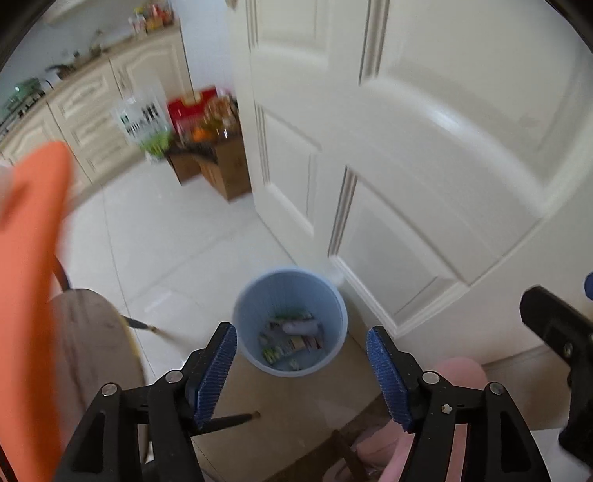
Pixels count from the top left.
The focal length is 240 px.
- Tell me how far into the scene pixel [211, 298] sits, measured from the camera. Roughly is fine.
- 0.81 m
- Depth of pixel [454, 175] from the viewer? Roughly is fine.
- 0.29 m
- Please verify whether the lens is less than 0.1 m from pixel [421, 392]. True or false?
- true
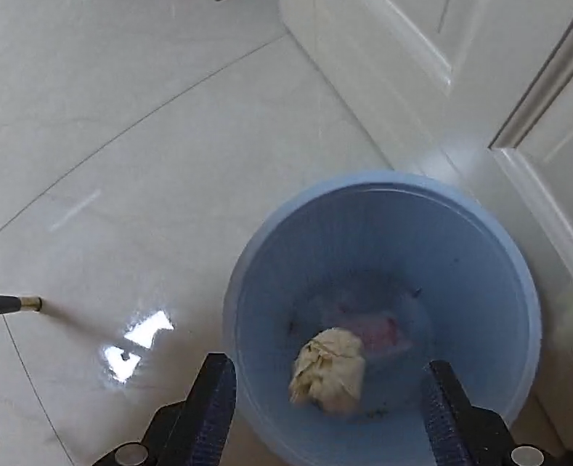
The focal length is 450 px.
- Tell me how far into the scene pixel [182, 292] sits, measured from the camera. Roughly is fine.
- 0.61 m
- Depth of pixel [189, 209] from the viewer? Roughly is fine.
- 0.64 m
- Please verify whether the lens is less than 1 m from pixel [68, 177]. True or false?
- true
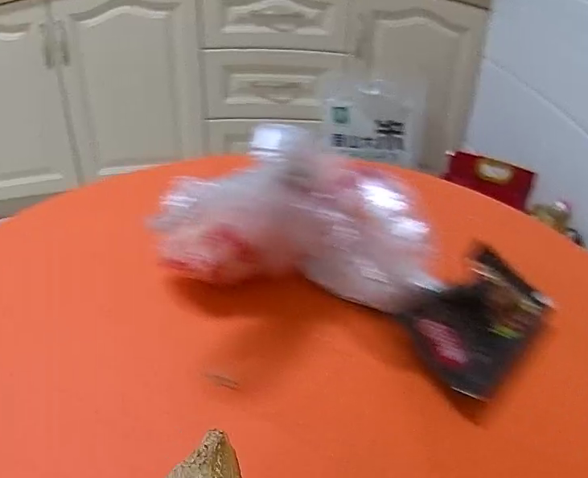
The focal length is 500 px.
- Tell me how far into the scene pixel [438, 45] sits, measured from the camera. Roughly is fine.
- 1.41 m
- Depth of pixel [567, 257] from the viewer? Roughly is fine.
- 0.32 m
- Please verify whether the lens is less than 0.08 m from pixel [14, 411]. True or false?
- false
